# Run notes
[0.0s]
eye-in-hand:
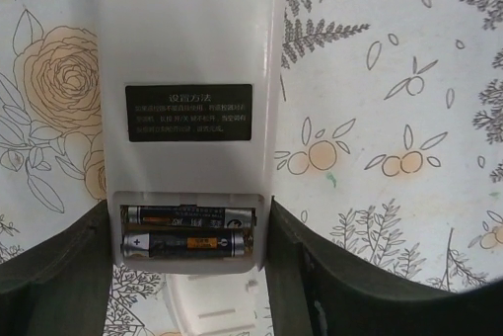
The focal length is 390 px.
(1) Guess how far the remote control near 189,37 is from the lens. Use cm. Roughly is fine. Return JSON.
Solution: {"result_cm": 11}
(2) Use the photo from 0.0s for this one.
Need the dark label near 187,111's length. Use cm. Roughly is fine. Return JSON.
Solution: {"result_cm": 4}
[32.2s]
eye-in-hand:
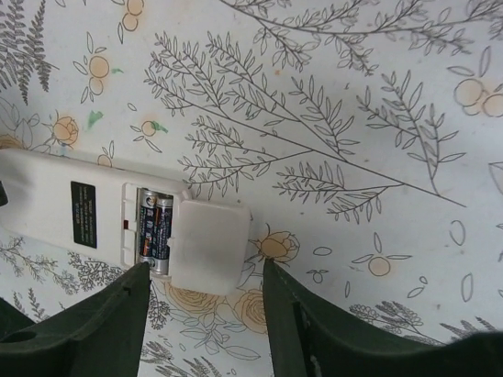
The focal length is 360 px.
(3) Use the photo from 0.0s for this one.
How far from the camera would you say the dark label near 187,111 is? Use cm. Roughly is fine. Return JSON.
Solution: {"result_cm": 11}
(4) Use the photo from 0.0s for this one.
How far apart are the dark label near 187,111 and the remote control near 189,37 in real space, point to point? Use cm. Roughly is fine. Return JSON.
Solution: {"result_cm": 2}
